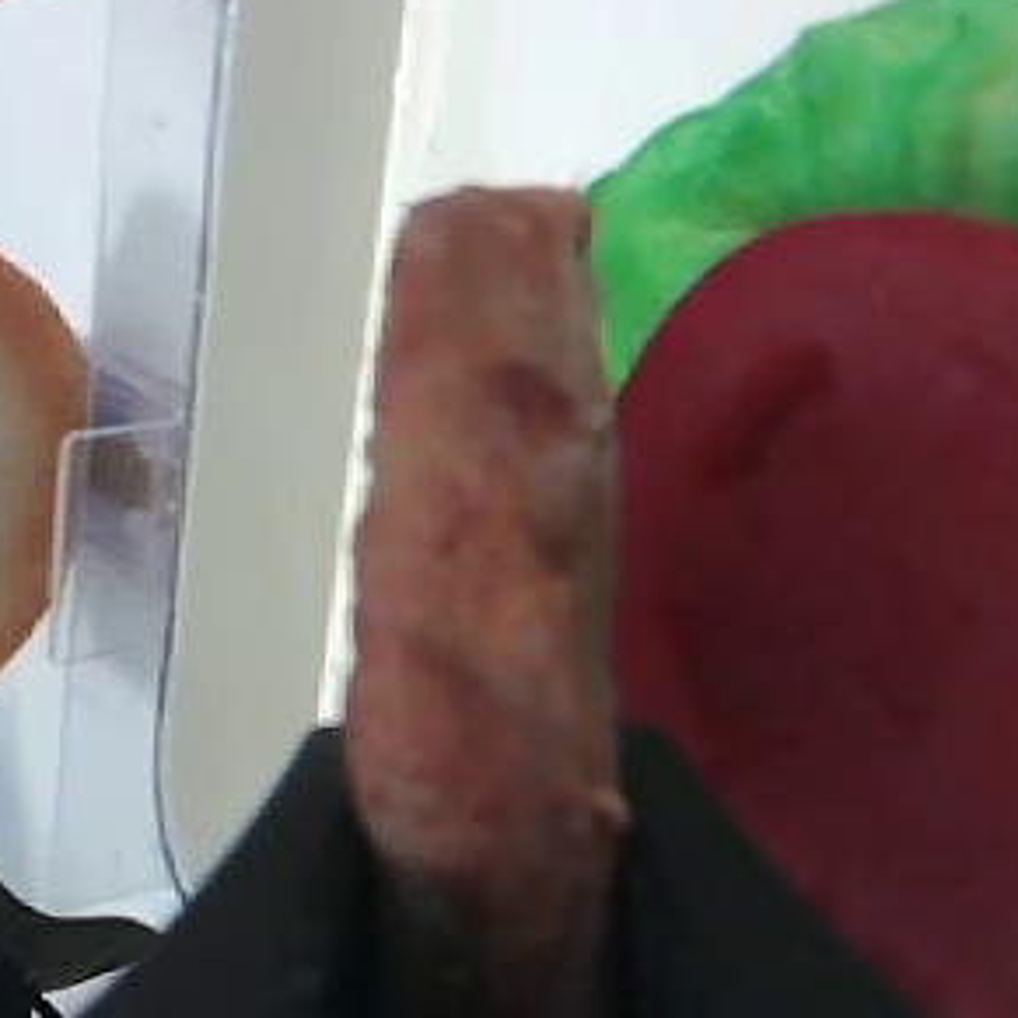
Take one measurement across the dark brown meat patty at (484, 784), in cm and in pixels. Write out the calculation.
Actual size ≈ 1.6 cm
Opposite edges: (351, 788), (621, 780)
Apparent size = √((621 − 351)² + (788 − 780)²) = 270 px
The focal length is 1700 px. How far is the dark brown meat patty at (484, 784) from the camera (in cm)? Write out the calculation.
Distance = focal length × actual size ÷ apparent size = 1700 × 1.6 ÷ 270 = 10.1 cm
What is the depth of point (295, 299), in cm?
25.1
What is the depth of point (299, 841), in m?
0.098
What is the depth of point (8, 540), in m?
0.298
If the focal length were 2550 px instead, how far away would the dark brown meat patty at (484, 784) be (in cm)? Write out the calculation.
Distance = focal length × actual size ÷ apparent size = 2550 × 1.6 ÷ 270 = 15.1 cm
